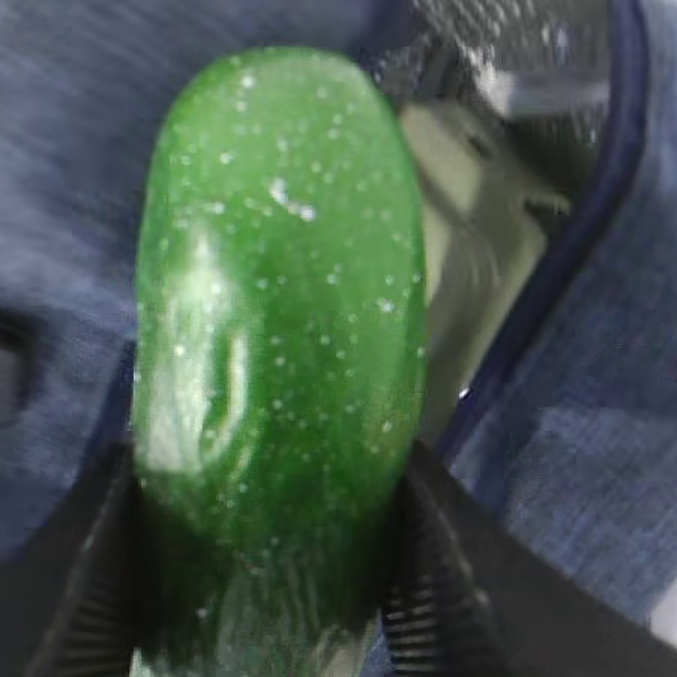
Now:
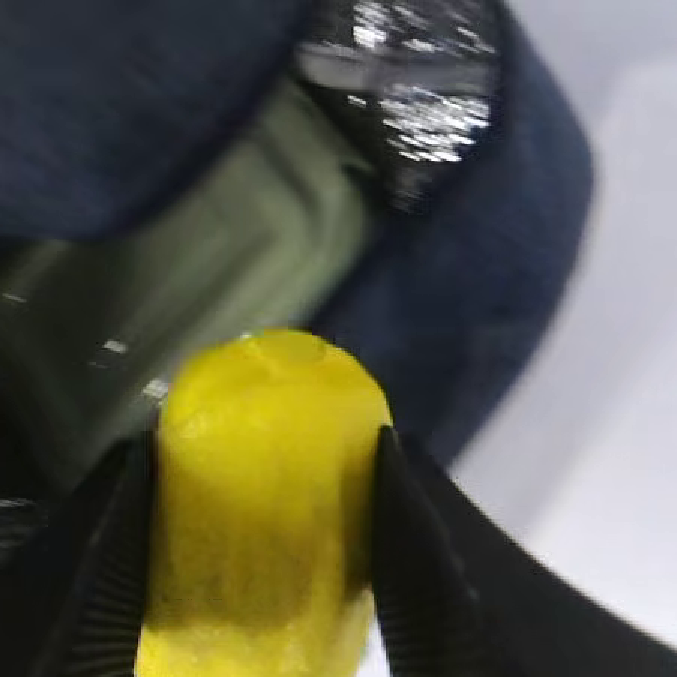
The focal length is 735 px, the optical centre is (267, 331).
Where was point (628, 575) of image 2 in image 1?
out of view
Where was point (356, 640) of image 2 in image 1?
moved
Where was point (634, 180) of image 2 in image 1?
out of view
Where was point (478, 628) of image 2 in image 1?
on the gripper
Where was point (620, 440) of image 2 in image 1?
out of view
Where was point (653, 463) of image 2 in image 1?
out of view
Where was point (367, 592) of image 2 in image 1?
moved
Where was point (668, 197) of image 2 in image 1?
out of view
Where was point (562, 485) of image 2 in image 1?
out of view
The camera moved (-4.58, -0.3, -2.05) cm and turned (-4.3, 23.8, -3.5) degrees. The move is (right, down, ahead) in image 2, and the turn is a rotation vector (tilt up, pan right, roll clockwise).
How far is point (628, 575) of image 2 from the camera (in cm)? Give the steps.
Match in image 1: out of view, so can't triangulate
Depth ≈ 23.2 cm
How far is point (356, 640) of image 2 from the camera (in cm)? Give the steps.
Match in image 1: it moved, so can't triangulate
Depth ≈ 11.5 cm
